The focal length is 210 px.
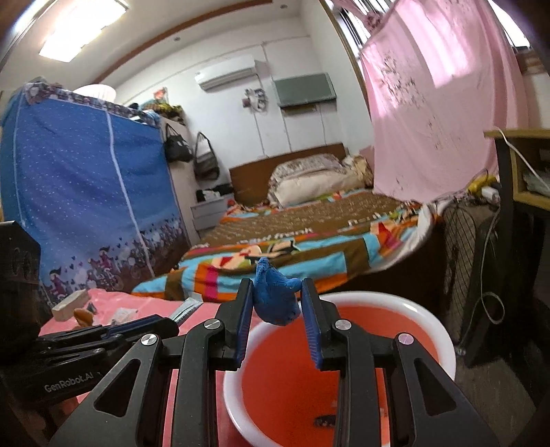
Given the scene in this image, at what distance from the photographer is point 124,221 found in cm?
109.1

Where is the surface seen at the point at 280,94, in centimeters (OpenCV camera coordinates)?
(9.1, -164.8, 219.8)

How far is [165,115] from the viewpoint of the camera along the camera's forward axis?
80.31 inches

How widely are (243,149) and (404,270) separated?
2.37 m

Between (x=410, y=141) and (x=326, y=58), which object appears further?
(x=326, y=58)

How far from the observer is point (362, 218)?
3.274 ft

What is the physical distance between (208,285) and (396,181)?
1.35 meters

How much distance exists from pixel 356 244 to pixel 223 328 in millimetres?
589

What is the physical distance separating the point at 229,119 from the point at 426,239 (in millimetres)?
2571

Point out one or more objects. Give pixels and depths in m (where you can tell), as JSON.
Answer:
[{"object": "crumpled blue wrapper", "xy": [275, 297], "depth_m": 0.115}, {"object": "small dark scrap", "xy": [325, 420]}]

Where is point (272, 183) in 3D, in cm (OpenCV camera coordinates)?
(-0.4, -45.2, 206.4)

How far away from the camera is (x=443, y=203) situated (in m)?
0.53

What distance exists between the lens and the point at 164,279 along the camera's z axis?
0.65 metres

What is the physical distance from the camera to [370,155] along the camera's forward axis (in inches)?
69.50

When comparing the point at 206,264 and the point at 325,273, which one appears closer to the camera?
the point at 325,273

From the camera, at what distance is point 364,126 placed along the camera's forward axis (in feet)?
5.54

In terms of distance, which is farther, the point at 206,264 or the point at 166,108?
the point at 166,108

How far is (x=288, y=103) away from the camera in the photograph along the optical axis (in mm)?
2222
